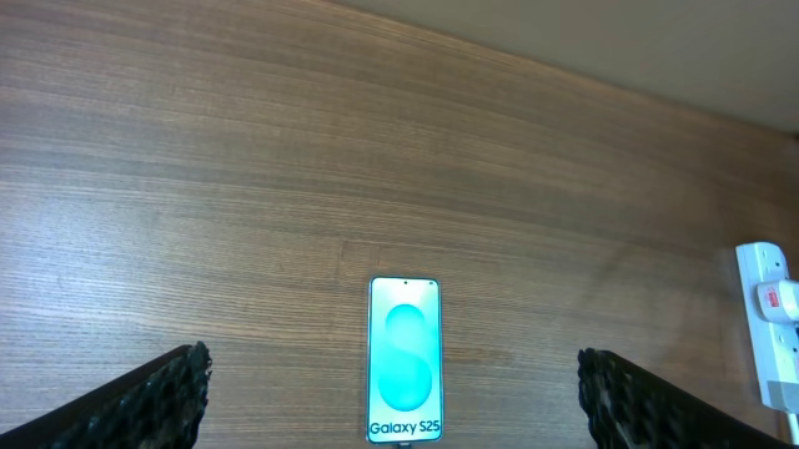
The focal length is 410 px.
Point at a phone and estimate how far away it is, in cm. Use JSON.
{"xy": [403, 337], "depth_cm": 37.8}
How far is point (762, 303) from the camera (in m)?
0.493
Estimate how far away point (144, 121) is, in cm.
37.2
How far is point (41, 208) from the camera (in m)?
0.329
